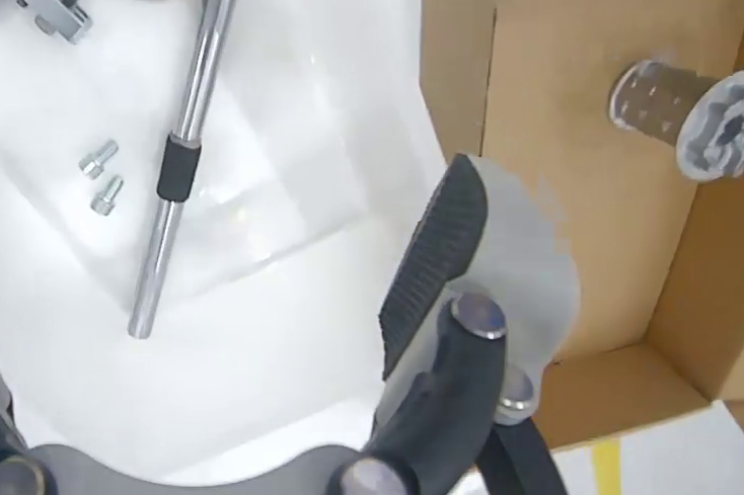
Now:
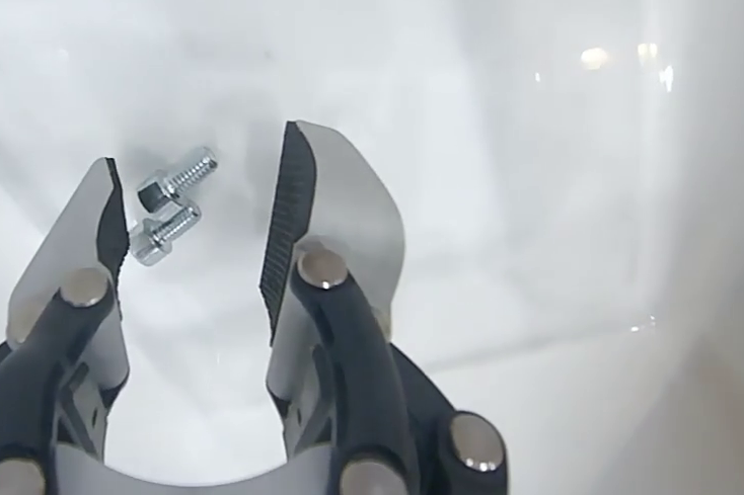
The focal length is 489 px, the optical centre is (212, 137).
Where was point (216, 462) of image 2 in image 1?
[157, 367]
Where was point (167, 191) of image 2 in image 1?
[102, 170]
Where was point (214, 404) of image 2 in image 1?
[149, 316]
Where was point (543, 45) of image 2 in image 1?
[264, 76]
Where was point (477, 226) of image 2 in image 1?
[265, 170]
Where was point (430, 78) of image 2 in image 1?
[218, 98]
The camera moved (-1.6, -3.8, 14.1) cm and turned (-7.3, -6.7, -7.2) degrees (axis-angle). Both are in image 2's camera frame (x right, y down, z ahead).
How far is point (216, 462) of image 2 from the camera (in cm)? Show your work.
Match in image 1: (157, 367)
Lens distortion: small
With the camera's turn undone = (157, 367) rotated by (7.3, 6.7, 7.2) degrees = (193, 289)
Shift in y = 289 - 462 = -173 px
Pixels from centre = 289 - 137 = 152 px
Depth = (focal length · move down - pixels from centre · move ahead) / shift = (489 · (-3.8) - 152 · 14.1) / (-173) = (-1858.2 - 2143.2) / (-173) = -4001.4 / (-173) = 23.1 cm
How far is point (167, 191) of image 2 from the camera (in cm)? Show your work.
Match in image 1: (102, 170)
Lens distortion: small
With the camera's turn undone = (102, 170) rotated by (7.3, 6.7, 7.2) degrees = (161, 97)
Shift in y = 97 - 191 = -94 px
Pixels from centre = 97 - 137 = -40 px
Depth = (focal length · move down - pixels from centre · move ahead) / shift = (489 · (-3.8) - (-40) · 14.1) / (-94) = (-1858.2 - (-564)) / (-94) = -1294.2 / (-94) = 13.8 cm
